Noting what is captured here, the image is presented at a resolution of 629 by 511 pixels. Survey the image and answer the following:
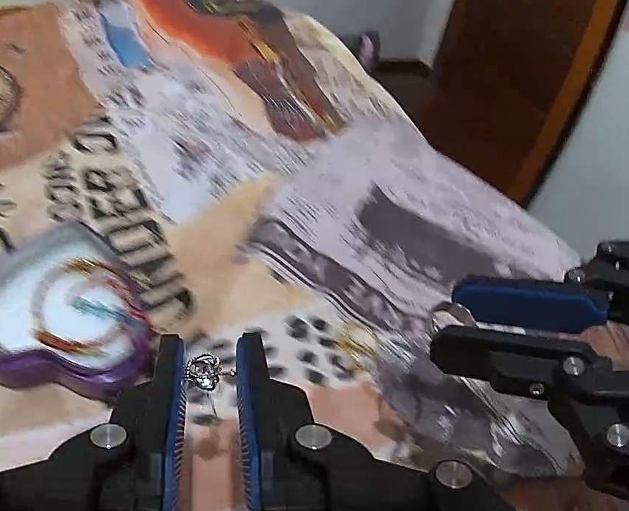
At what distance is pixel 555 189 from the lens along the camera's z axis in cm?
119.4

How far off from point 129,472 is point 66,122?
0.49 m

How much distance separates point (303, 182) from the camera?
1.066ft

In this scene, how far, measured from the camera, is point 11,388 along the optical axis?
7.76 inches

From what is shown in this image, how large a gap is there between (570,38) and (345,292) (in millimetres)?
1816

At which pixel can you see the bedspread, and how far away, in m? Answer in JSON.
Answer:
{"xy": [361, 217], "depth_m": 0.323}

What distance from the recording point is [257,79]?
1.840ft

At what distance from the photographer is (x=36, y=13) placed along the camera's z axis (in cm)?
55.3

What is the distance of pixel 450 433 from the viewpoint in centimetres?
19.8

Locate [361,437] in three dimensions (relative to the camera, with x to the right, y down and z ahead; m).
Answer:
(0.024, 0.080, 0.191)

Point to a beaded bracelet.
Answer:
(94, 283)

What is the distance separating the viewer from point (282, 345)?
0.22m

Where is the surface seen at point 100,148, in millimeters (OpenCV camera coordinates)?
(-170, -87, 330)

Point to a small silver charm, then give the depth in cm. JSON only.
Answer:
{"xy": [203, 371], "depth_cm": 20.1}

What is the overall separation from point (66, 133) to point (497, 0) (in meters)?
1.95

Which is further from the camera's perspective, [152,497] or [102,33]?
[102,33]

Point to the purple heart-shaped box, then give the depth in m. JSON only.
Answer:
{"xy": [62, 310], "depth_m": 0.214}

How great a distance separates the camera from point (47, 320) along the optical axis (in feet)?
0.68

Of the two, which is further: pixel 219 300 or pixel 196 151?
pixel 196 151

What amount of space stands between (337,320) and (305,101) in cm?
37.3

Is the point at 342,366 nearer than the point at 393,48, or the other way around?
the point at 342,366
